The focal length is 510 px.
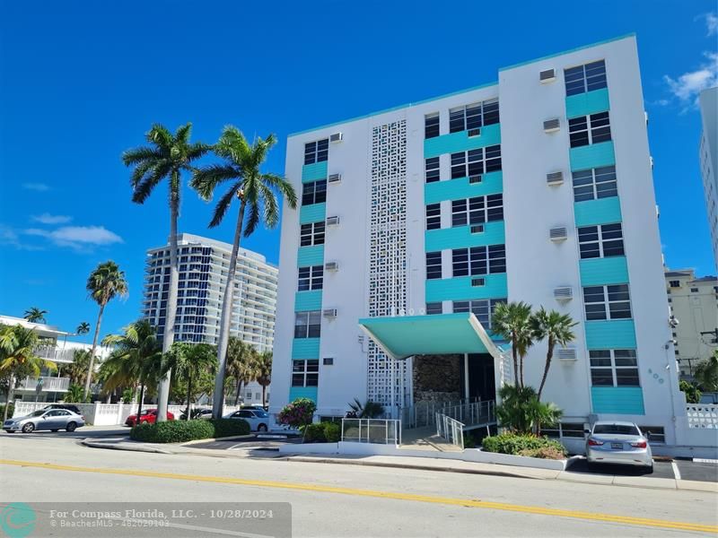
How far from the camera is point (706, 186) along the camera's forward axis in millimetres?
77375

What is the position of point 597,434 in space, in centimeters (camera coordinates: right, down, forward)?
(756, 525, 1630)

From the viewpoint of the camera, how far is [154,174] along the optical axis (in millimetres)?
29922

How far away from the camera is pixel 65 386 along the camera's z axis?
5341 centimetres

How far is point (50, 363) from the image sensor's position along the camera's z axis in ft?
120

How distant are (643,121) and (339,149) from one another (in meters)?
17.5

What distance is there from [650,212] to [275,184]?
20.2 m

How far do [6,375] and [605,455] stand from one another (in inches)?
1404

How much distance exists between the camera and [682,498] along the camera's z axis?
36.7ft

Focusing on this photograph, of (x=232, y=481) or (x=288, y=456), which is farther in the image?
(x=288, y=456)

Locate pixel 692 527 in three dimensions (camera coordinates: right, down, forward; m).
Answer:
(5.23, 4.06, 8.05)

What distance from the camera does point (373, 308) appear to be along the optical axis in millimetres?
29703

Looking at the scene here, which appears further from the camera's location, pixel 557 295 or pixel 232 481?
pixel 557 295

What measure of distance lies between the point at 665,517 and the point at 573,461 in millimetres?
10210

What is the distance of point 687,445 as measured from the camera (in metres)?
21.2

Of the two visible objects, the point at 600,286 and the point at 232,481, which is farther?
the point at 600,286

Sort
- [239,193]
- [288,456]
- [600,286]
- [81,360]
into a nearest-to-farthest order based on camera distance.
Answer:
[288,456] → [600,286] → [239,193] → [81,360]

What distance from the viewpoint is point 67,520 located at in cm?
771

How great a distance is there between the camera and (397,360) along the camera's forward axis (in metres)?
25.5

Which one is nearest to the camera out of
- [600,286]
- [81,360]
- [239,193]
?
[600,286]

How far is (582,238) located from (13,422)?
33850 mm

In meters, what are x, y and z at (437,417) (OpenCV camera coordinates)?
(3.43, 6.48, 22.42)

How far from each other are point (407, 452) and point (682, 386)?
132ft
